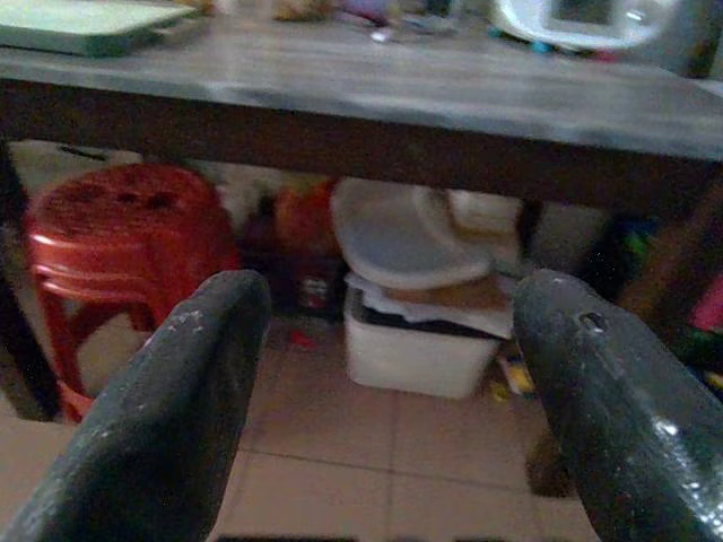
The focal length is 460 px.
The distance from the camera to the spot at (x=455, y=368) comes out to 93cm.
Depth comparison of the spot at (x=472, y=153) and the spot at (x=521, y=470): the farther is the spot at (x=521, y=470).
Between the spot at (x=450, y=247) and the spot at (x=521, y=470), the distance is 46cm.
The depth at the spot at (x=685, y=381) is 6cm.
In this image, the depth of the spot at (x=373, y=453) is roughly 89cm.
